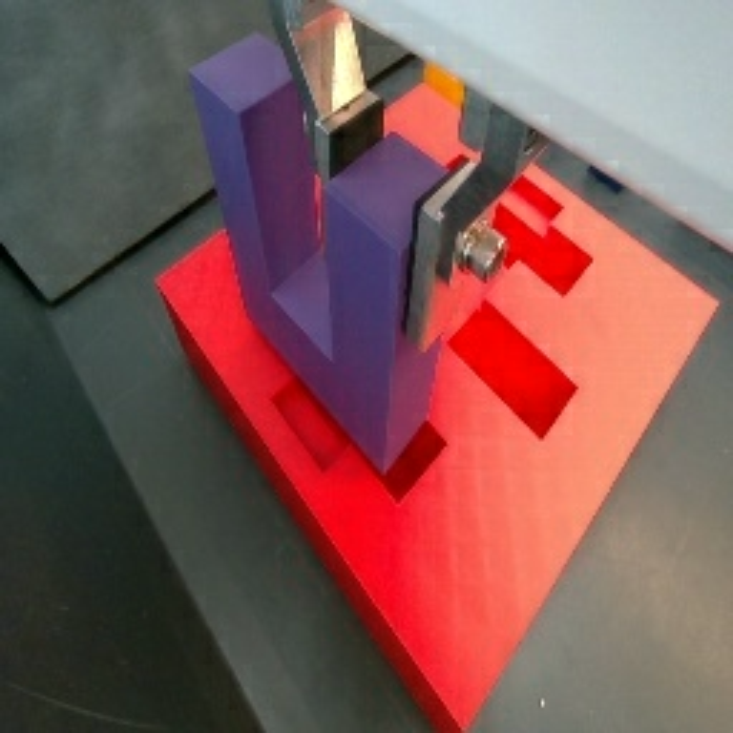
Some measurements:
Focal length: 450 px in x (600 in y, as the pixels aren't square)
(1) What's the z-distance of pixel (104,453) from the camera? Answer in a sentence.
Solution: Pixel (104,453) has a depth from the camera of 254 millimetres.
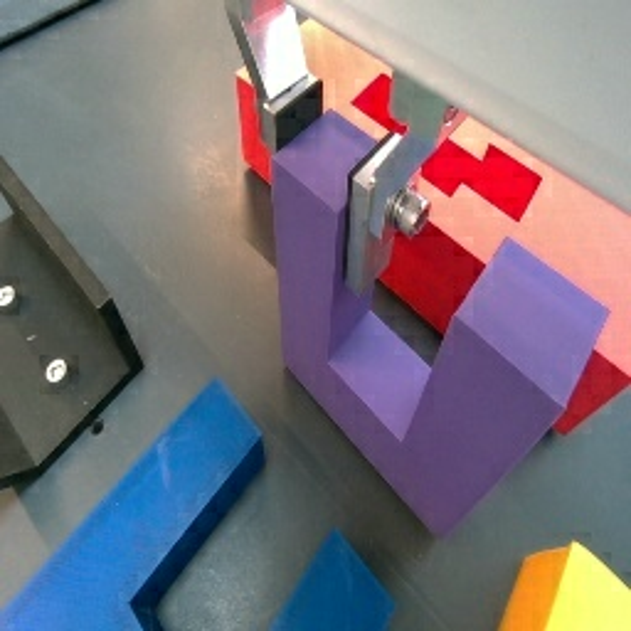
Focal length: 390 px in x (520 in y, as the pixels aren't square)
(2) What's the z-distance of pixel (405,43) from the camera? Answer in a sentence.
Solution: Pixel (405,43) has a depth from the camera of 73 millimetres.
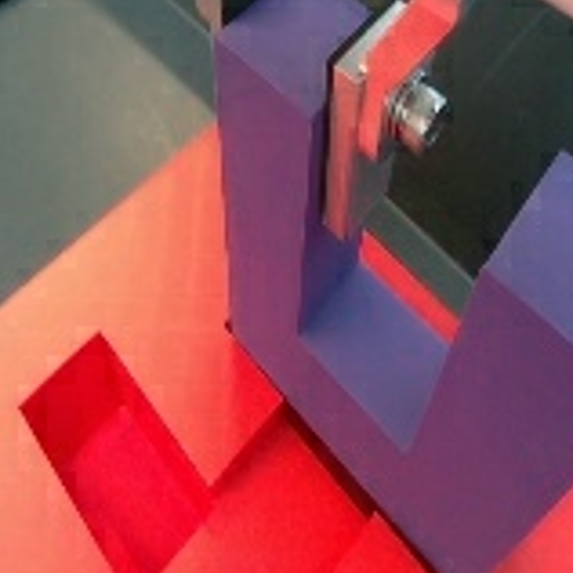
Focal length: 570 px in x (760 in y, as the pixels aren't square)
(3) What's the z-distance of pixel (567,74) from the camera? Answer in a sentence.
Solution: Pixel (567,74) has a depth from the camera of 232 millimetres.
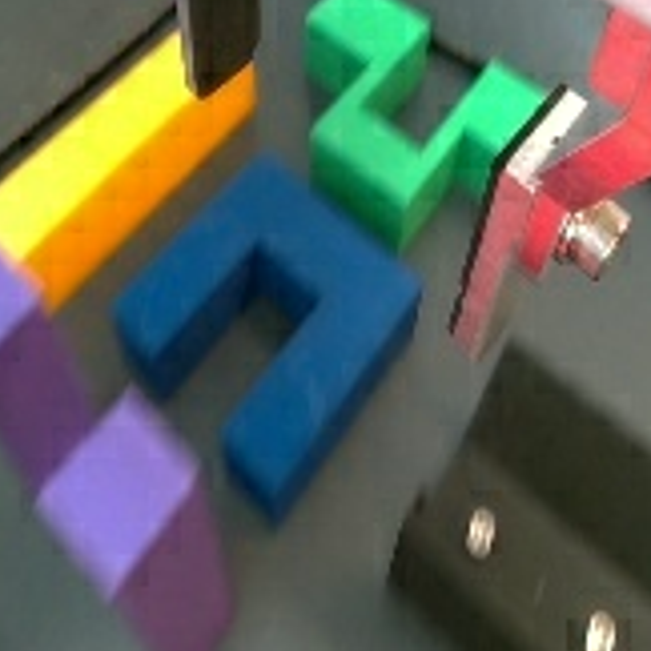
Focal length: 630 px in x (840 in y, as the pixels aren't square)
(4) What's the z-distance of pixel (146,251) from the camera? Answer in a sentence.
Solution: Pixel (146,251) has a depth from the camera of 327 millimetres.
